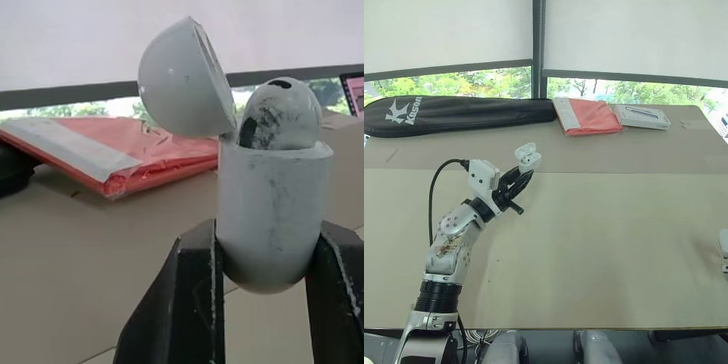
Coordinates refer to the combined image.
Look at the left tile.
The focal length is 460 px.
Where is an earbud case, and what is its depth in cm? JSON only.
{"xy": [274, 207], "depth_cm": 8.0}
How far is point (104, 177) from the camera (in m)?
0.385
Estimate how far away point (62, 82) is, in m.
0.734
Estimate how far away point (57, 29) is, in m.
0.706
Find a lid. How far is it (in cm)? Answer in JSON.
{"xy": [185, 71], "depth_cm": 7.8}
